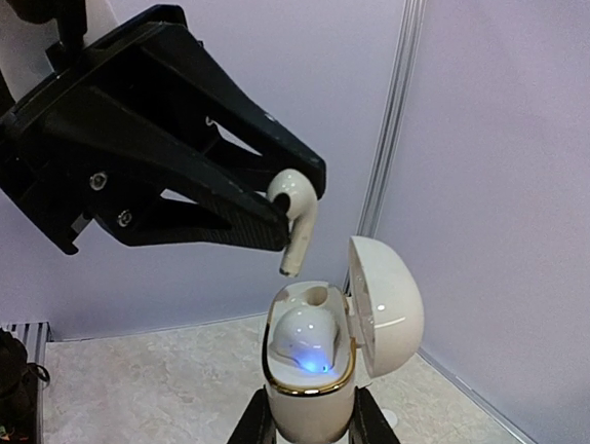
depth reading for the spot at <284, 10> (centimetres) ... 55.0
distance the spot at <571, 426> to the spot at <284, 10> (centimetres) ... 89.6
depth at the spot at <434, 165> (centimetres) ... 67.6
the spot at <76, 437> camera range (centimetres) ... 36.2
